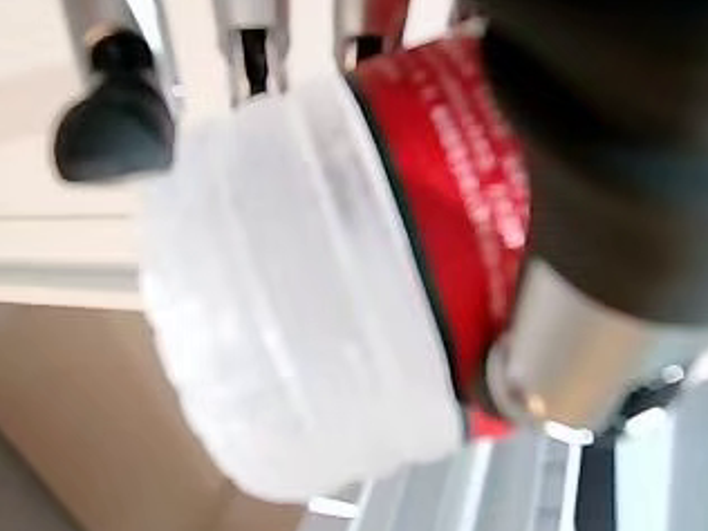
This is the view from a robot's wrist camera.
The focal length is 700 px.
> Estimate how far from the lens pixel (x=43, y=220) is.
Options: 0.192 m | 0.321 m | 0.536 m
0.536 m
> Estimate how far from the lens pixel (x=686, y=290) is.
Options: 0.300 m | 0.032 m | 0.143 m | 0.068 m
0.068 m
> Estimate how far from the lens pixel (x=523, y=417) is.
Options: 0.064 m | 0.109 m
0.109 m
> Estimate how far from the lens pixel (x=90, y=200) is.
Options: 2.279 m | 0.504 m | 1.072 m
0.504 m
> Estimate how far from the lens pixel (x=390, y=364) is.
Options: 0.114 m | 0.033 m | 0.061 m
0.114 m
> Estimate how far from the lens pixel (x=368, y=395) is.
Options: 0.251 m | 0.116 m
0.116 m
